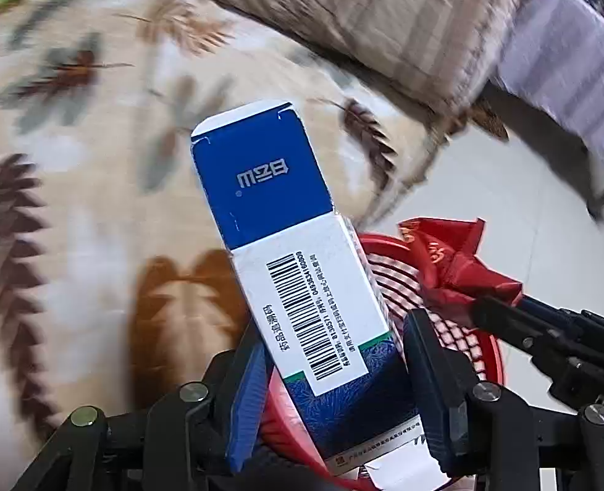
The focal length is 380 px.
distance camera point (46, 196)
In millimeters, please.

Around 233 mm.

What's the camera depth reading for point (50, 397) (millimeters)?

Around 174 mm.

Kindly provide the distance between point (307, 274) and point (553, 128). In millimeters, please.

Around 2461 mm.

